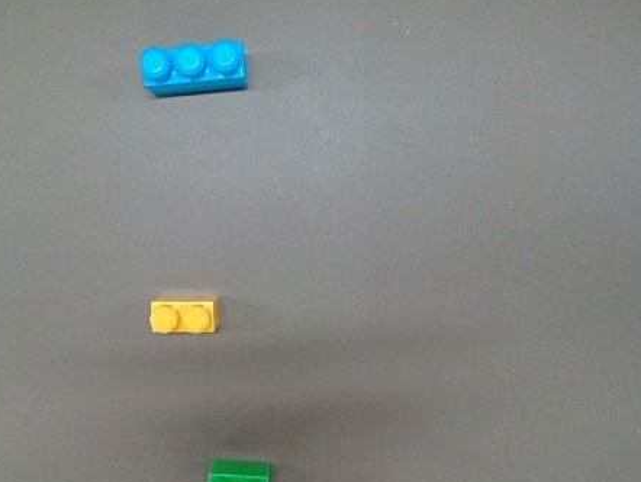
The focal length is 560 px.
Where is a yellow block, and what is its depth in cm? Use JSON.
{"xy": [174, 315], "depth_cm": 54.9}
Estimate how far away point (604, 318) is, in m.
0.580
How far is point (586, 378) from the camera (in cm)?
59.2
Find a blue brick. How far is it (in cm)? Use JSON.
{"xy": [190, 68], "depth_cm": 50.9}
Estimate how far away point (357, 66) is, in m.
0.543
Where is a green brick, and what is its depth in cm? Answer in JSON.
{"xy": [235, 479], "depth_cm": 58.4}
